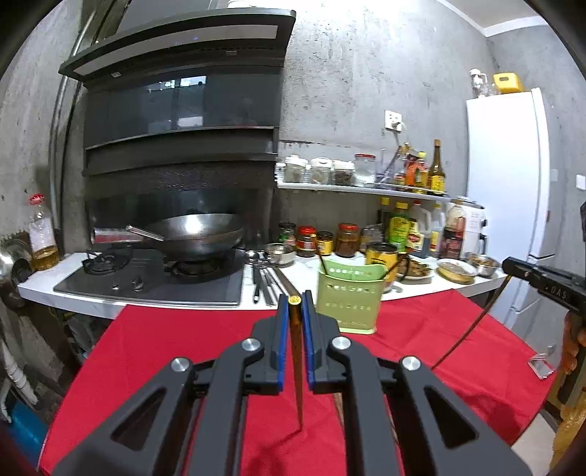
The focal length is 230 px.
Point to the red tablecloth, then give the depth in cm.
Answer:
(154, 352), 33.5 cm

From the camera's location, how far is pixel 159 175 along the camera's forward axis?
0.76 m

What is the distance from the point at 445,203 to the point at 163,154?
4.206 ft

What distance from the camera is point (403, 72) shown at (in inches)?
29.92

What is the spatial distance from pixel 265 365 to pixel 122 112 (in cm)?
104.3

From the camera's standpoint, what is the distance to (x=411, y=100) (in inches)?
31.97

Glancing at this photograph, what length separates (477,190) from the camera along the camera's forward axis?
901 mm

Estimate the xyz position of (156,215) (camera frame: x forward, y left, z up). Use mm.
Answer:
(803, 561, 131)

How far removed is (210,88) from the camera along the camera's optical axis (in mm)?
643

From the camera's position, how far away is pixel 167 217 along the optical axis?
32.12 inches

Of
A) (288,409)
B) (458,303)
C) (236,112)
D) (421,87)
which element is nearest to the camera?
(288,409)

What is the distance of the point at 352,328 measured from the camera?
44.6cm

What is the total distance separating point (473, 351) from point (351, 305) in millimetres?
315

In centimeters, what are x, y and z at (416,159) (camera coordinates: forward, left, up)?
(83.8, -55.2, 38.6)

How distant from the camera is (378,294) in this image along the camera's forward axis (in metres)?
0.41

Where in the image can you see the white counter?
[47,280]

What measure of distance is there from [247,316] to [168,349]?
19.3 cm

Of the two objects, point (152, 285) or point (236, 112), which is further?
point (236, 112)

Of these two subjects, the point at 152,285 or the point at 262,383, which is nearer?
the point at 262,383
